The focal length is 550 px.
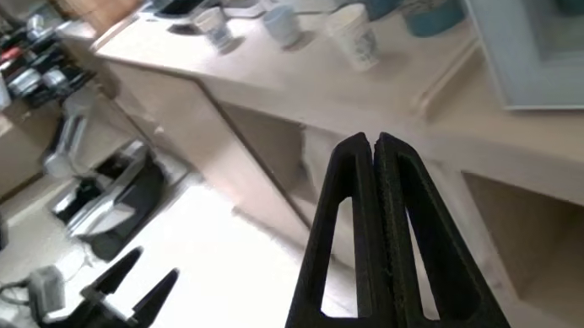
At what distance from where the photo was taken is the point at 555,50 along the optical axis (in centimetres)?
63.9

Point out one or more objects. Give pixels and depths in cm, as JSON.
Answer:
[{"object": "cup", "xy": [352, 35], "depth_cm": 94.8}]

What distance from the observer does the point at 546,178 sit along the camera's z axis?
690 millimetres

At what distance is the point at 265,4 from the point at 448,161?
77.4cm

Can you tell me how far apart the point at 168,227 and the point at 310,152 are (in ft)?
4.900

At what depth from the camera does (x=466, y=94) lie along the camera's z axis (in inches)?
31.23

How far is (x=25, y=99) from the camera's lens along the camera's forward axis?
10.751 feet

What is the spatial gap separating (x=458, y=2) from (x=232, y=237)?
1.722 metres

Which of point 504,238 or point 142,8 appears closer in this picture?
point 504,238

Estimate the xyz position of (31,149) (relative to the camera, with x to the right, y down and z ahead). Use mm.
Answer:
(-1717, -97, 3756)

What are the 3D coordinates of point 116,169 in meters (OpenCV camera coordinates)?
(-1.043, 0.027, 3.369)

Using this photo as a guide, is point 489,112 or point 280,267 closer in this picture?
point 489,112

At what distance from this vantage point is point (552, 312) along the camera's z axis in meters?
1.008

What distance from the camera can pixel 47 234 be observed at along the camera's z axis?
11.355ft

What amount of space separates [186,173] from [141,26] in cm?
115.7

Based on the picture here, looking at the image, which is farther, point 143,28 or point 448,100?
point 143,28

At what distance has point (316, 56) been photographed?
3.709ft

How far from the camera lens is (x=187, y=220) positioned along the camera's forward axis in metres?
2.771
